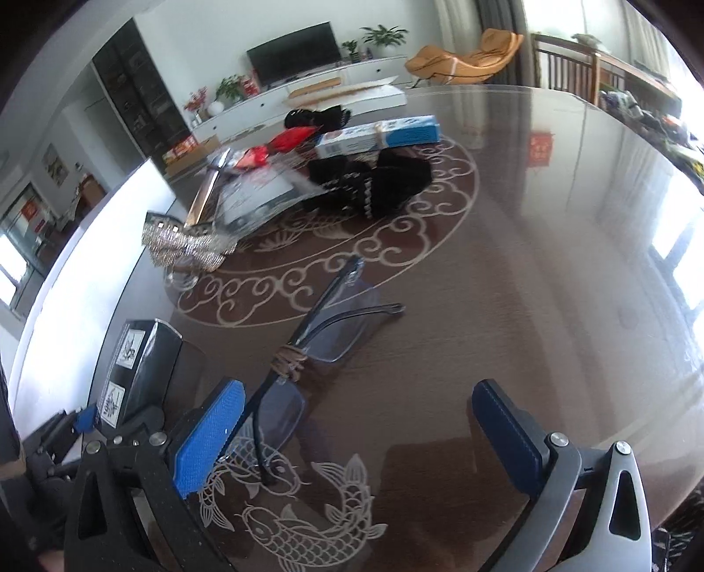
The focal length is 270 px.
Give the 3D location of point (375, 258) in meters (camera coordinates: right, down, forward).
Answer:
(0.014, -0.032, 0.194)

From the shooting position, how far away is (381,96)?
37.8cm

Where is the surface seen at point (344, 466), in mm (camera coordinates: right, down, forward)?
(-6, 85, 122)

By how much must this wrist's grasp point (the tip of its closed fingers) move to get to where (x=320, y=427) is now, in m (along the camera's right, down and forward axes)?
(-0.021, 0.032, 0.007)

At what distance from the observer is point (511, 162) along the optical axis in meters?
0.228

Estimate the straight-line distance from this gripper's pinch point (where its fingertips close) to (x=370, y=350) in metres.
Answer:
0.029

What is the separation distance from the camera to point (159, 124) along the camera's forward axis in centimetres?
202.1

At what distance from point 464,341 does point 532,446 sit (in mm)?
86

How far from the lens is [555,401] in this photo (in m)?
0.109

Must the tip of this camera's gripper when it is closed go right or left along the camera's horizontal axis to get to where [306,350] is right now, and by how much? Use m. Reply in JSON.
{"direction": "left", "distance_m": 0.032}

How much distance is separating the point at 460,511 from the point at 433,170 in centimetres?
27.9

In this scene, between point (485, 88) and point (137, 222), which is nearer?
point (137, 222)

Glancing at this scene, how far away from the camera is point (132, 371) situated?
15.1cm

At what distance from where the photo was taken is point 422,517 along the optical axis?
98 mm

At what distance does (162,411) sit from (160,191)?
0.357m

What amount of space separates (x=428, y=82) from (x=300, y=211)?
7.362ft

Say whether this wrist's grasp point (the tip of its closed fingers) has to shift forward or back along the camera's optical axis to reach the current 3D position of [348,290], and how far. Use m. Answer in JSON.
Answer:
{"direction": "forward", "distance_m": 0.055}

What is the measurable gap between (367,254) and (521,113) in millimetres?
403

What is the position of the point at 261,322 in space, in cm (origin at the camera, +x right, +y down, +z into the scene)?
(-6.9, 1.5, 18.8)

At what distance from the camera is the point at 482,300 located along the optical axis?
155 millimetres

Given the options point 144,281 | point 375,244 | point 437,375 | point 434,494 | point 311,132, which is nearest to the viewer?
point 434,494

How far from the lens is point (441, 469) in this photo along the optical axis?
110 mm

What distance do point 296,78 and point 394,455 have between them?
10.047ft

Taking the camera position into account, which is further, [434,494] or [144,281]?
[144,281]

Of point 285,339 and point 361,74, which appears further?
point 361,74

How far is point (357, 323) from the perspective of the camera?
169 mm

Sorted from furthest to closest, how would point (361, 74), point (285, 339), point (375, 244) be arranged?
point (361, 74)
point (375, 244)
point (285, 339)
